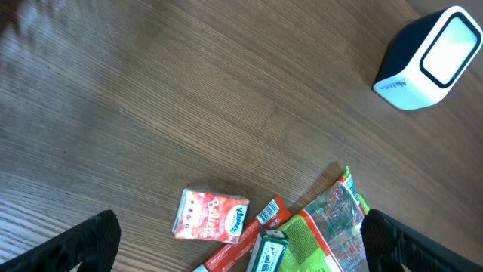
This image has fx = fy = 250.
If the red Kleenex packet seen at (x=210, y=217) were packed so it is in the same image column as the white barcode scanner, would that mean pushing it right?
Answer: yes
If I exchange the positions of the white barcode scanner and the red Kleenex packet seen at (x=210, y=217), which way does the red Kleenex packet seen at (x=210, y=217) travel in this photo, right or left?
Answer: right
Taking the top-left corner as the origin, which would have the maximum y pixel coordinate, the white barcode scanner or the red Kleenex packet seen at (x=210, y=217)?
Answer: the red Kleenex packet
